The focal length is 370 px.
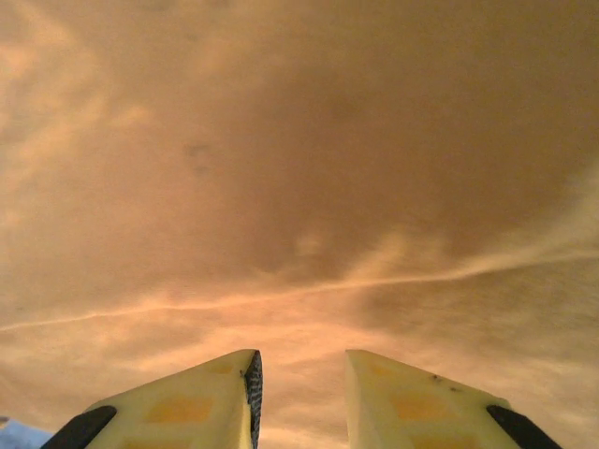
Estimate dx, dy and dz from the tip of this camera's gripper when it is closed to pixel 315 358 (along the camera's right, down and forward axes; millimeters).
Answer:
(5, 7, 26)

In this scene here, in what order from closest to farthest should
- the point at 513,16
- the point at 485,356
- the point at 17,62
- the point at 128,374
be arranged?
the point at 513,16 → the point at 485,356 → the point at 17,62 → the point at 128,374

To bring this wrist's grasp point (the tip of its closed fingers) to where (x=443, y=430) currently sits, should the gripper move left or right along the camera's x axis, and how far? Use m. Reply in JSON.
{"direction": "right", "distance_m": 0.022}

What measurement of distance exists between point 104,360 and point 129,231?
0.097 metres

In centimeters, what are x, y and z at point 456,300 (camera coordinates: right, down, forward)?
(3.8, 1.7, 8.9)

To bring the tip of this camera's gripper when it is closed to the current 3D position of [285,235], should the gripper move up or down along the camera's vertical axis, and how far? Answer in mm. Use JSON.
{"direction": "up", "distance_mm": 33}

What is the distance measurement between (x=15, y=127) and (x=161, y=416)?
0.123 metres

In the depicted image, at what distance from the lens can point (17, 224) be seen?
0.531 feet

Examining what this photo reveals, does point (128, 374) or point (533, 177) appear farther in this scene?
point (128, 374)

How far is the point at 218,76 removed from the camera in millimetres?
87

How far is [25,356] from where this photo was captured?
9.26 inches

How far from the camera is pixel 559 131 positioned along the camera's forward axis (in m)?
0.065

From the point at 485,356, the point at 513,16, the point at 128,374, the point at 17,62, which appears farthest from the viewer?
the point at 128,374

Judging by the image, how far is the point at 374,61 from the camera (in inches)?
2.82

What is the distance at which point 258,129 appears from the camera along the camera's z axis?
0.089 meters

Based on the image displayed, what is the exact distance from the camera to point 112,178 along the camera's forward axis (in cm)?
12.0

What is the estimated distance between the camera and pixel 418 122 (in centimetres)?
7.4

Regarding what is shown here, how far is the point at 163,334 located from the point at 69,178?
7.0 cm

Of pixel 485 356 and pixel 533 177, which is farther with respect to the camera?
pixel 485 356

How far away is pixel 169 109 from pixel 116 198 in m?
0.043

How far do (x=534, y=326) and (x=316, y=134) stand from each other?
0.066m

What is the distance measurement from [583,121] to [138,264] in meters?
0.135

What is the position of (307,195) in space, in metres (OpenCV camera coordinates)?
(0.002, -0.008, 0.092)

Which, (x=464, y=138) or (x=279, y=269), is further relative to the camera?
(x=279, y=269)

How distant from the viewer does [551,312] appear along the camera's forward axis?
80mm

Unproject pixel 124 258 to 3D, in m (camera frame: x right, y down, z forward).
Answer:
(-0.066, 0.011, 0.138)

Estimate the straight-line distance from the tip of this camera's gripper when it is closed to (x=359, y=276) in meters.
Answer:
0.027
